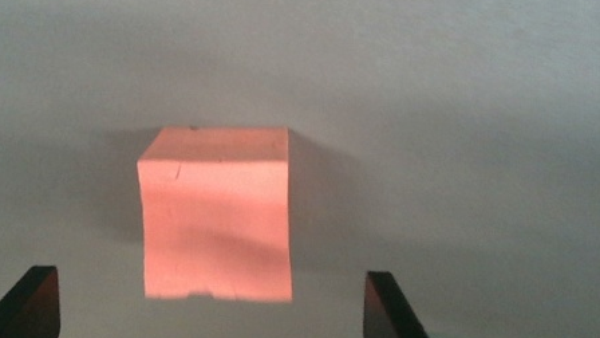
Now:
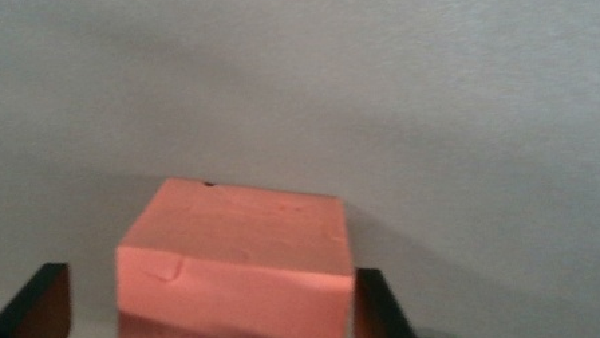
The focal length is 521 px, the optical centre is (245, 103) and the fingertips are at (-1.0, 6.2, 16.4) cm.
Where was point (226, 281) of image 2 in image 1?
[210, 174]
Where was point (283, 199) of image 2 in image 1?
[246, 131]
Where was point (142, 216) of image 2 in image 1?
[150, 147]
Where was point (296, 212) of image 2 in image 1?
[255, 138]
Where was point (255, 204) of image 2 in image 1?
[226, 136]
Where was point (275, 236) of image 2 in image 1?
[241, 150]
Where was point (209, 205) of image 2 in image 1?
[195, 139]
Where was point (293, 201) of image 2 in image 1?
[253, 132]
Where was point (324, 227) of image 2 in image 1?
[274, 142]
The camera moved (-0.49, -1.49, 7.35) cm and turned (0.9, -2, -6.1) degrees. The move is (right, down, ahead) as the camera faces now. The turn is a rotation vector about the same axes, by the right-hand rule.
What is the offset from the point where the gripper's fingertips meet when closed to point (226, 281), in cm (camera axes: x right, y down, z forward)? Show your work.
Match in image 1: (210, 174)
Lens distortion: small
With the camera's turn undone = (210, 174) rotated by (-0.9, 2, 6.1) degrees = (220, 179)
Parallax in y = 179 - 281 = -102 px
Pixels from centre = 179 - 103 = 76 px
Depth = (focal length × move down - pixels from centre × move ahead) / parallax = (521 × (-1.49) - 76 × 7.35) / (-102) = (-776.29 - 558.6) / (-102) = -1334.89 / (-102) = 13.1 cm
Right of the camera = (x - centre x) × depth / focal length = (226 - 245) × 13.1 / 521 = -0.5 cm
Down from the camera = (y - centre y) × depth / focal length = (281 - 103) × 13.1 / 521 = 4.5 cm
From the fingertips = (right, down, depth) - fingertips = (-0.5, 4.5, 13.1) - (-1.0, 6.2, 16.4) = (0.5, -1.7, -3.3) cm
Between the fingers? no
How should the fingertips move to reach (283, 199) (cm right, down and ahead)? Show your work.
Match in image 1: (246, 131)
Lens distortion: small
With the camera's turn undone = (246, 131) rotated by (-0.9, 2, 6.1) degrees = (261, 140)
Parallax in y = 140 - 199 = -59 px
Pixels from centre = 140 - 103 = 37 px
Depth = (focal length × move down - pixels from centre × move ahead) / parallax = (521 × (-1.49) - 37 × 7.35) / (-59) = (-776.29 - 271.95) / (-59) = -1048.24 / (-59) = 17.8 cm
Right of the camera = (x - centre x) × depth / focal length = (283 - 245) × 17.8 / 521 = 1.3 cm
Down from the camera = (y - centre y) × depth / focal length = (199 - 103) × 17.8 / 521 = 3.3 cm
From the fingertips = (right, down, depth) - fingertips = (1.3, 3.3, 17.8) - (-1.0, 6.2, 16.4) = (2.3, -2.9, 1.4) cm
Between the fingers? no
